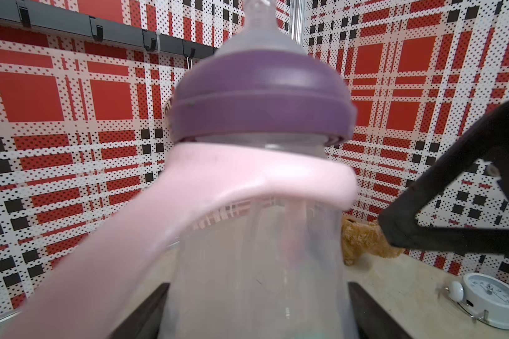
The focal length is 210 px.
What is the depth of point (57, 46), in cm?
34.7
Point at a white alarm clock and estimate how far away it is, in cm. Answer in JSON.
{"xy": [492, 301], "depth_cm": 37.3}
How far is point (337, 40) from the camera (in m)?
0.658
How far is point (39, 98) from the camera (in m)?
0.350
